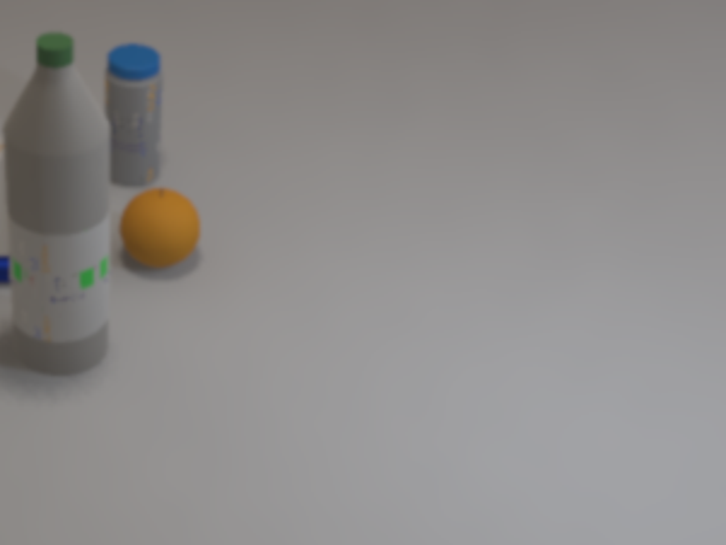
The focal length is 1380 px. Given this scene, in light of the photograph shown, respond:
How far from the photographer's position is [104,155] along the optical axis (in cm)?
112.3

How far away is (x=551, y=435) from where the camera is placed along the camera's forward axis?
1241 millimetres

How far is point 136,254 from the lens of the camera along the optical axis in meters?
1.34

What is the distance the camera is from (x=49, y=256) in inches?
45.05

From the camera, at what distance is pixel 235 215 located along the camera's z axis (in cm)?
146.1

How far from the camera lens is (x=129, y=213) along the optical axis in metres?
1.34

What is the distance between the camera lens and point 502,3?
194.6 cm

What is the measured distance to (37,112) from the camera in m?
1.08
